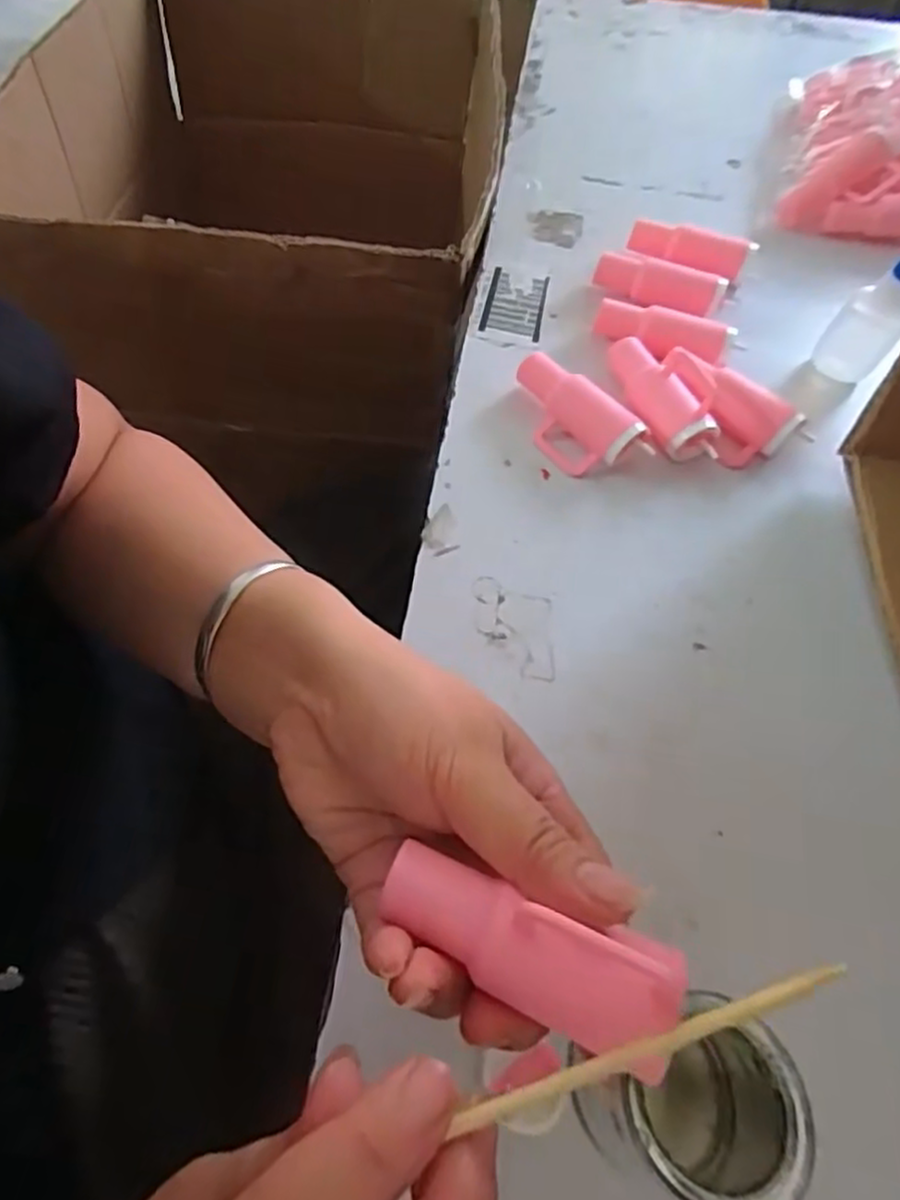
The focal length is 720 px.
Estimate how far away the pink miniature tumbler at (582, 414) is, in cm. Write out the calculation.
Edge pixels: (517, 368), (625, 454)
Physical span ≈ 7.9 cm
Span in pixels = √((625 - 517)² + (454 - 368)²) = 138 px
Distance from the camera = focal length · physical span / span in pixels = 720 · 7.9 / 138 = 41.2 cm
